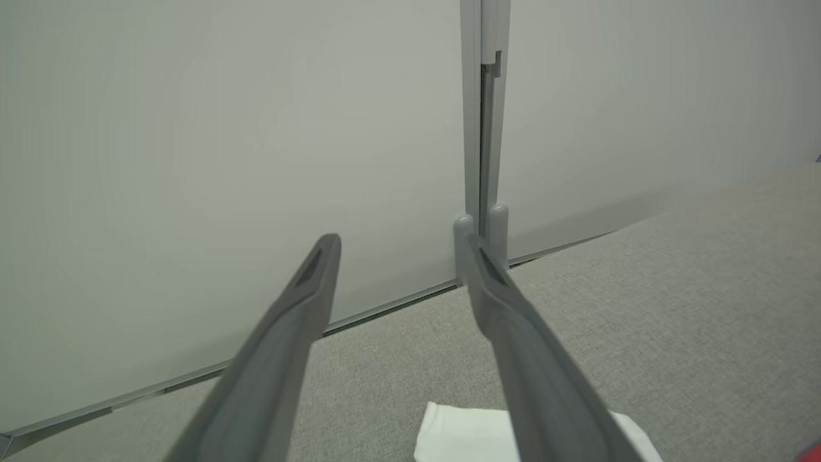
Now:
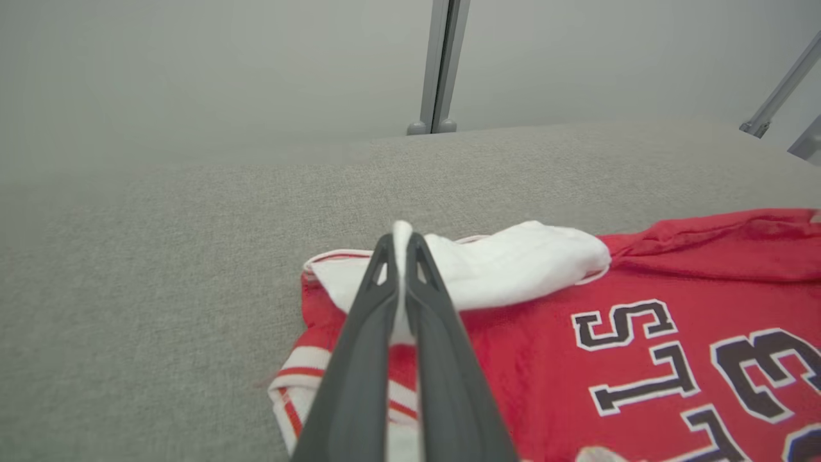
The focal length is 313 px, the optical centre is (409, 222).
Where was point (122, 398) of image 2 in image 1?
out of view
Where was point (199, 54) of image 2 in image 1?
[236, 208]
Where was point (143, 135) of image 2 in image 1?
[194, 291]
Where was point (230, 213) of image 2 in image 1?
out of view
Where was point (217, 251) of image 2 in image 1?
out of view
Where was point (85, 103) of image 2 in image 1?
[132, 275]
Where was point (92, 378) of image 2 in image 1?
out of view
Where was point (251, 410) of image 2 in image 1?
out of view
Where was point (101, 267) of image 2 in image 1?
out of view
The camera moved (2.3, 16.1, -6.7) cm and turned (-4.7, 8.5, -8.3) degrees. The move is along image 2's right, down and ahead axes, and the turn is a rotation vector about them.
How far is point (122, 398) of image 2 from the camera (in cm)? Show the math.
Same point in image 1: out of view, so can't triangulate
Depth ≈ 13.6 cm
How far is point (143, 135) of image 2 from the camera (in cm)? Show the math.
Same point in image 1: (194, 291)
Lens distortion: too large to triangulate
Depth ≈ 50.5 cm
